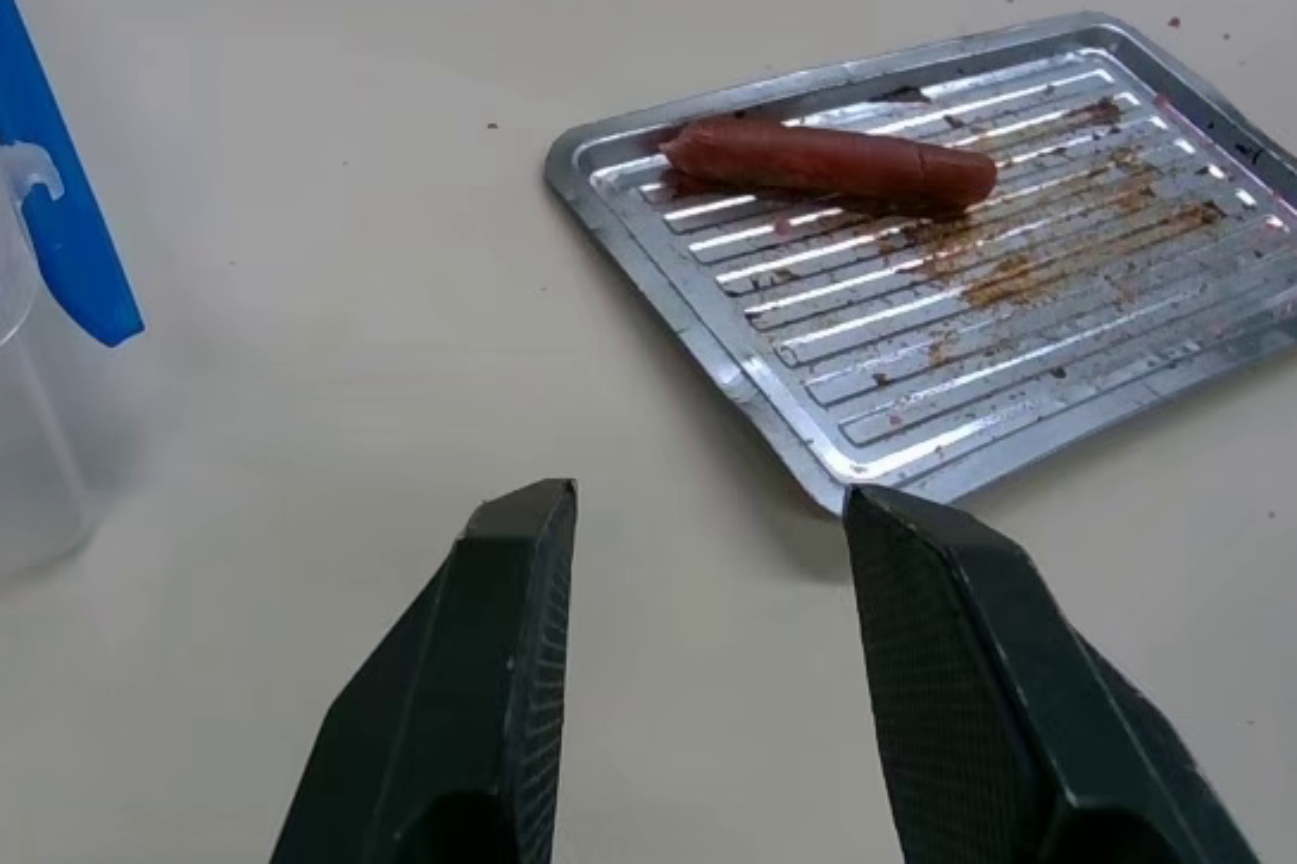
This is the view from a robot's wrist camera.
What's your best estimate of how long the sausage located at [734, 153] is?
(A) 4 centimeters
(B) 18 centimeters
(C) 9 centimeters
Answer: C
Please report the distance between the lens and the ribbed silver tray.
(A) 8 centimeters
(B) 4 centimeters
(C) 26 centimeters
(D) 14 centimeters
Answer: C
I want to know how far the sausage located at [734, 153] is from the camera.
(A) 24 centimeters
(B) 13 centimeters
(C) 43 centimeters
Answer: A
